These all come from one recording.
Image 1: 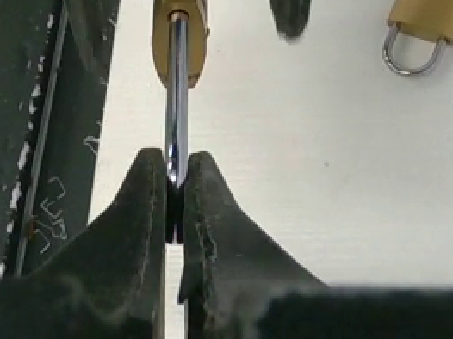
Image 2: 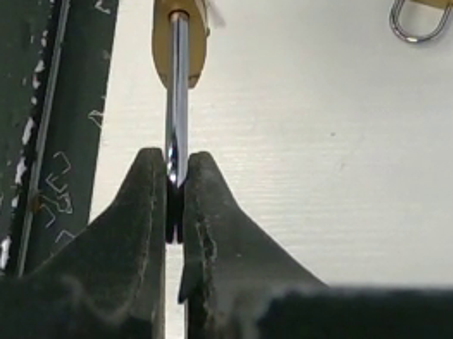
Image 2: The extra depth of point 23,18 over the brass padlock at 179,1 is 10.6 in.
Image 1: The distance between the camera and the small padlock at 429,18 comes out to 14.3 in.
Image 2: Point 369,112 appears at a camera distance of 13.8 in.
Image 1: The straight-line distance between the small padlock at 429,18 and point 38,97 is 9.1 in.
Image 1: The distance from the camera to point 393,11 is 14.5 in.
